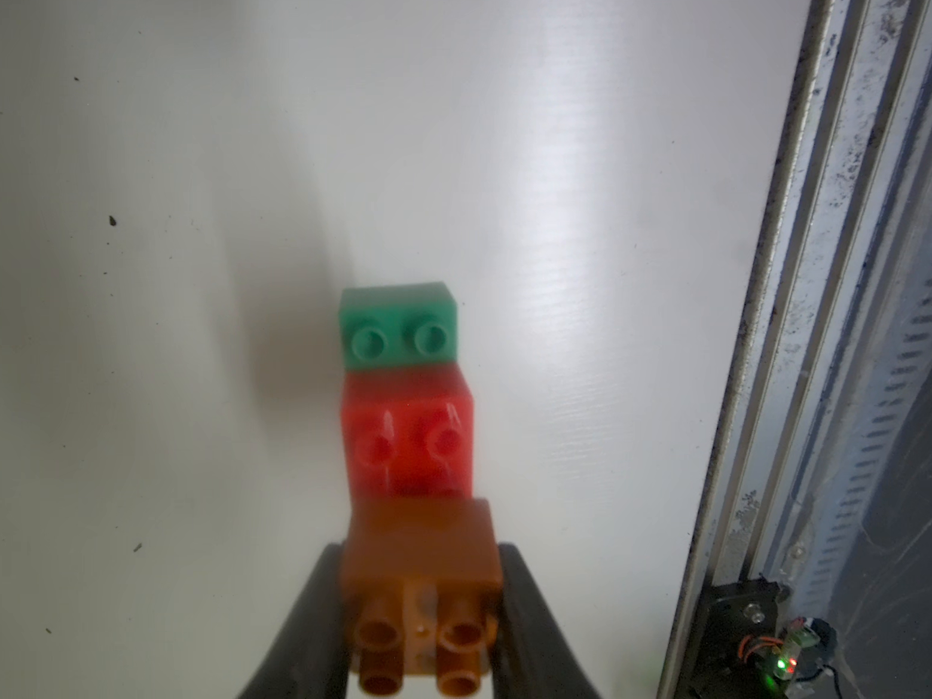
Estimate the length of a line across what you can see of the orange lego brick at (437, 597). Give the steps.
True size: about 3.0 cm
Endpoints: (343, 597), (500, 597)
Apparent size = 500 - 343 = 157 px
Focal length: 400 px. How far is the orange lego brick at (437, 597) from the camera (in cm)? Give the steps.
Depth = focal length * true size / apparent size = 400 * 3.0 / 157 = 7.6 cm
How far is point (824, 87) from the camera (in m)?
0.186
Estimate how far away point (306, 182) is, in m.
0.172
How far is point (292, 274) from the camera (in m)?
0.186
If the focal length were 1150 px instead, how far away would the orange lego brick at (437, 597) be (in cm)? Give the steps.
Depth = focal length * true size / apparent size = 1150 * 3.0 / 157 = 22.0 cm
